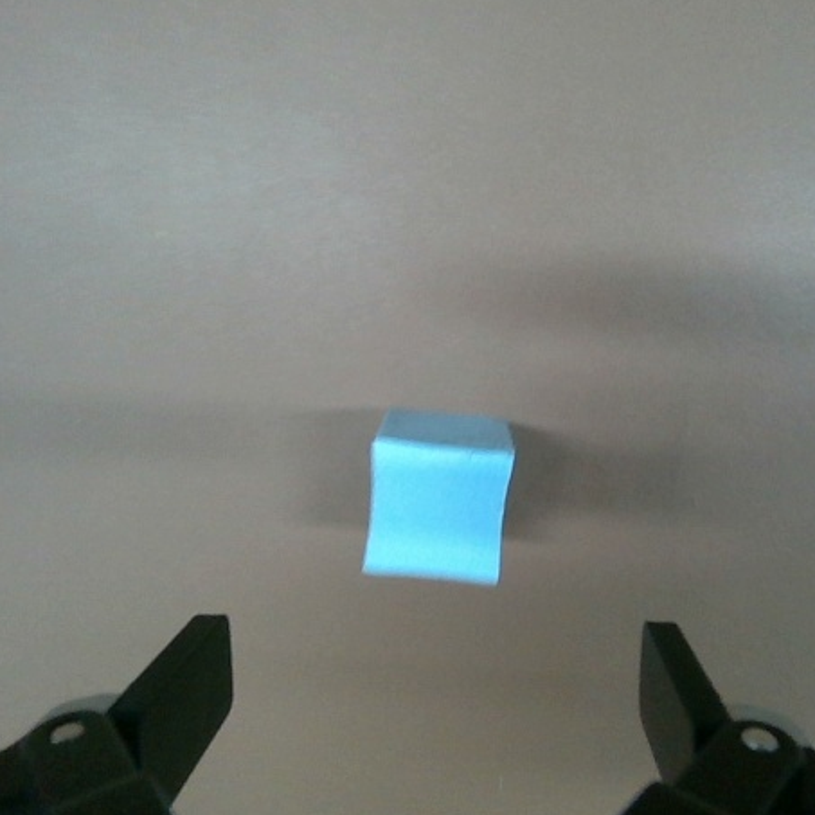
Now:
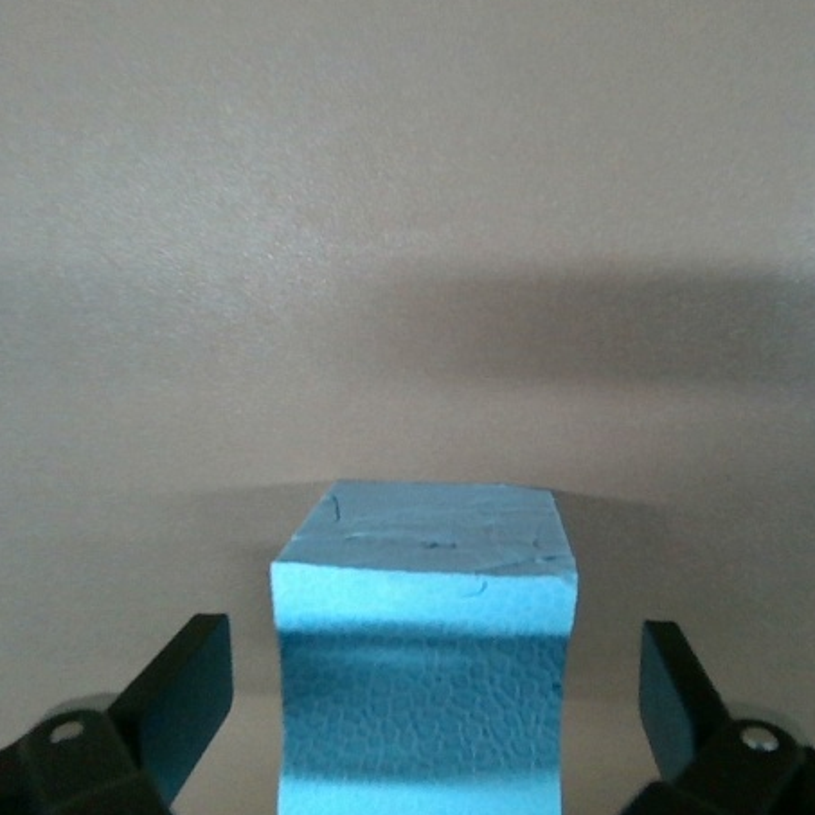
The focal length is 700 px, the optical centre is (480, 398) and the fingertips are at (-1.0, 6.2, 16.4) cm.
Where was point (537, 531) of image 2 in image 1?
[497, 436]
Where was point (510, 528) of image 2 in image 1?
[485, 434]
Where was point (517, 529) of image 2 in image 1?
[488, 435]
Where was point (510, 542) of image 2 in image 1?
[483, 440]
